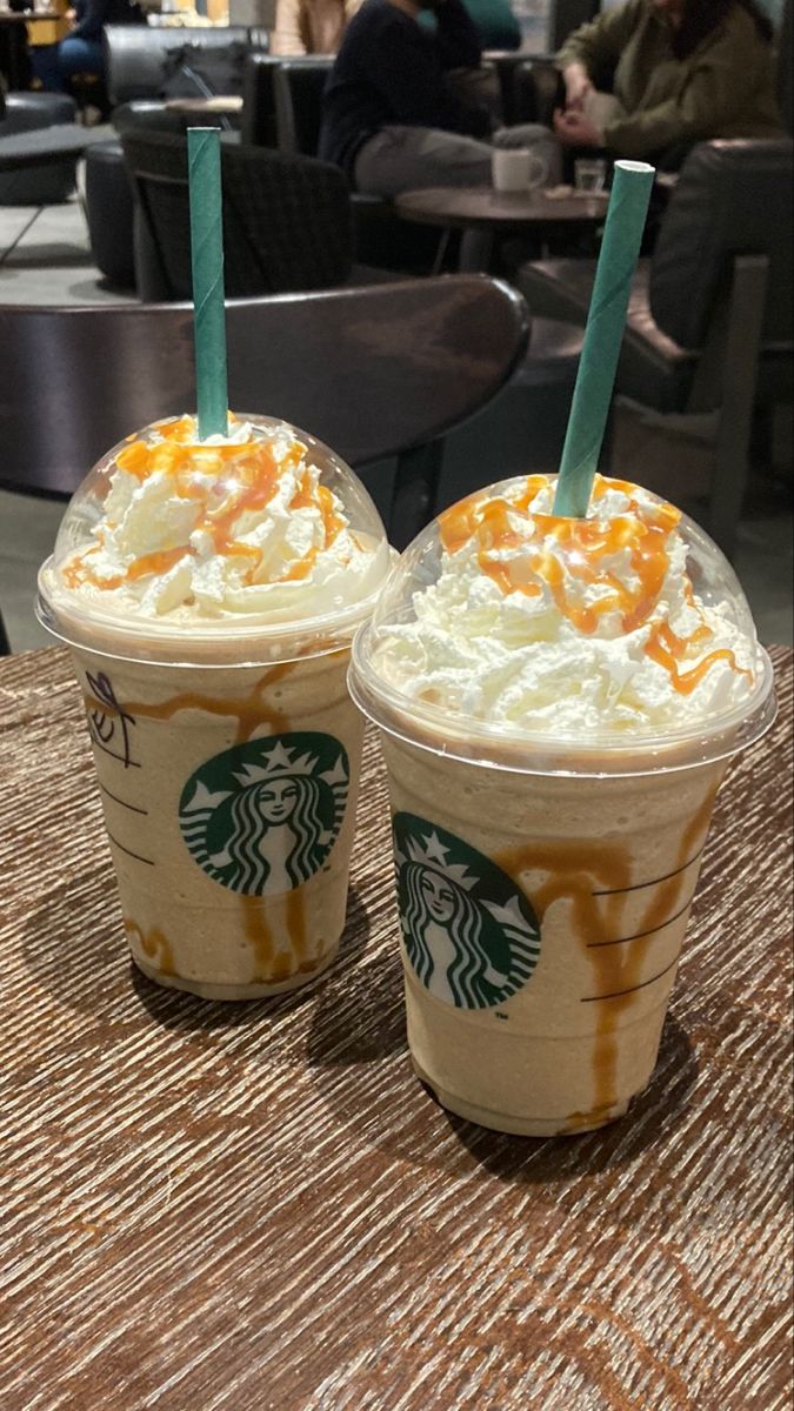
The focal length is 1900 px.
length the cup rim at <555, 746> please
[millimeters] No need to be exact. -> 95 mm
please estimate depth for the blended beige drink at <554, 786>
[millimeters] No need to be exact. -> 448 mm
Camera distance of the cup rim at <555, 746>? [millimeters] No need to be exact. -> 443 mm
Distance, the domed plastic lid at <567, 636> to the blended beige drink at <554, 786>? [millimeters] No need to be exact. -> 36 mm
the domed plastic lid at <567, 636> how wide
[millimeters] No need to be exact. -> 98 mm
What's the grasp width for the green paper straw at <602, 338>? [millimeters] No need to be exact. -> 9 mm
